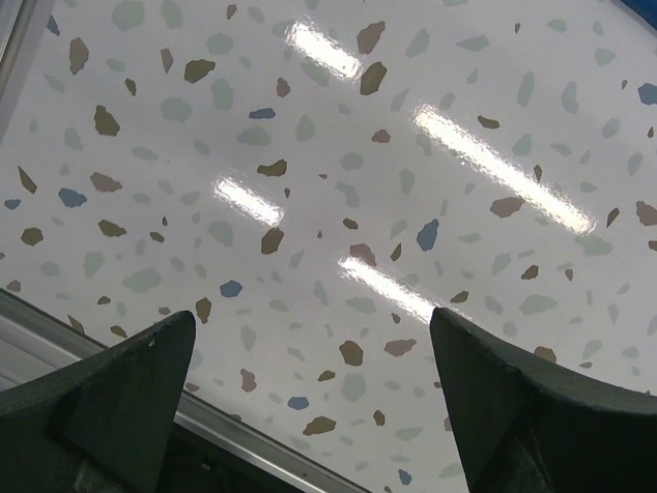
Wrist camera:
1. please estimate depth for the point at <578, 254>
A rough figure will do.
26 centimeters
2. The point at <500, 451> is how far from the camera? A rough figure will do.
9 centimeters
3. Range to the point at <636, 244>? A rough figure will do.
25 centimeters
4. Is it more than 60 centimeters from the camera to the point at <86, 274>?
Nope
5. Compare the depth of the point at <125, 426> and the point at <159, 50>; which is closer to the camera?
The point at <125, 426>
